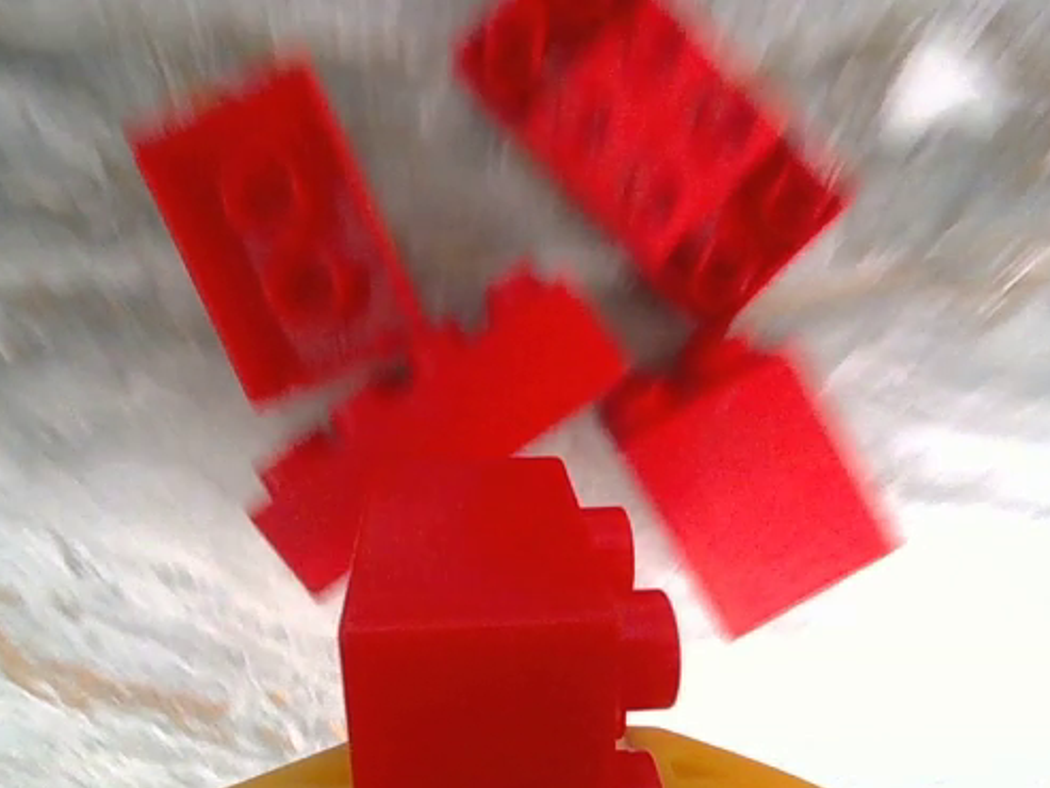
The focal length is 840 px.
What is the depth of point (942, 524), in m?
0.165
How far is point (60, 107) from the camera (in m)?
0.153
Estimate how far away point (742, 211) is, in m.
0.137
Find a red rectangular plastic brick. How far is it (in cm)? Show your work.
Location: (725, 437)
Edge pixels: (683, 363), (813, 592)
Size in the image = √((813 - 683)² + (592 - 363)²) = 263 px
Real size ≈ 4.3 cm
Depth = focal length · real size / size in the image = 840 · 4.3 / 263 = 13.7 cm
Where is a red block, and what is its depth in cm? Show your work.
Location: (256, 182)
Edge pixels: (217, 99), (344, 369)
Size in the image = √((344 - 217)² + (369 - 99)²) = 298 px
Real size ≈ 4.6 cm
Depth = focal length · real size / size in the image = 840 · 4.6 / 298 = 13.0 cm
